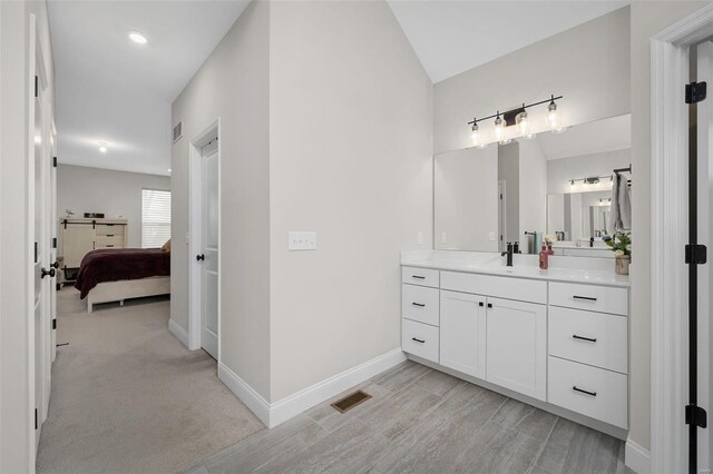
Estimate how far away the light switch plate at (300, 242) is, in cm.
203.9
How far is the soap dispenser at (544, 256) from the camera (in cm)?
239.6
